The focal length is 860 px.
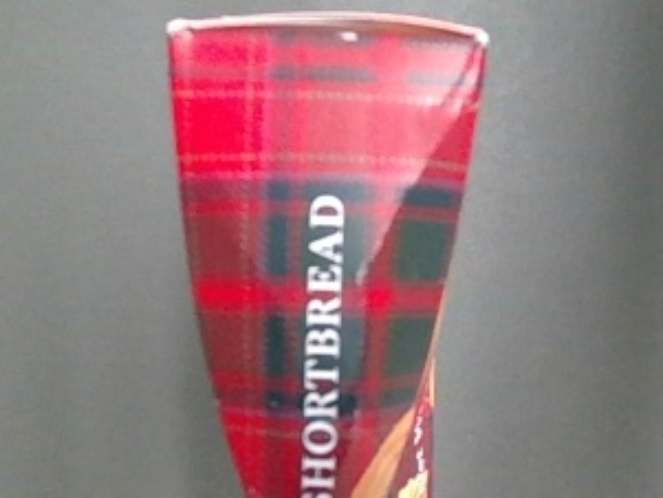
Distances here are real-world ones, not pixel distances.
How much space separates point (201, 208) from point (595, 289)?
0.35m

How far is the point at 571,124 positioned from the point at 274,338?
0.35 meters

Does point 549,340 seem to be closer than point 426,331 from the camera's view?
No

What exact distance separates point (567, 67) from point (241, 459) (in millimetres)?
354

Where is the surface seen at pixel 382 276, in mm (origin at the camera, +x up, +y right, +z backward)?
(-4, 6, -106)

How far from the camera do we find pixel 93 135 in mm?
422

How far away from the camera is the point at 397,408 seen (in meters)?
0.11

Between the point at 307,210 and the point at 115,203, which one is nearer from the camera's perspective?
the point at 307,210

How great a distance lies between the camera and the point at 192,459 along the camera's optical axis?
1.394 feet

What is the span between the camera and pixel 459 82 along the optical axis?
0.10 metres

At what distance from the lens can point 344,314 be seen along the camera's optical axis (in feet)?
0.35

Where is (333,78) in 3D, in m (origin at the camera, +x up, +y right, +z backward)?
(0.020, 0.000, -0.102)

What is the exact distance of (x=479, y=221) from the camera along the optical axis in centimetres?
42.2

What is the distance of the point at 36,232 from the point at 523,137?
241 mm

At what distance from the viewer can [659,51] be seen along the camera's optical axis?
0.42 meters

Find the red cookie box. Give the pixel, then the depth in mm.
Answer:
(324, 344), 106 mm

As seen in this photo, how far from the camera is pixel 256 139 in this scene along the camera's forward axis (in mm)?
104
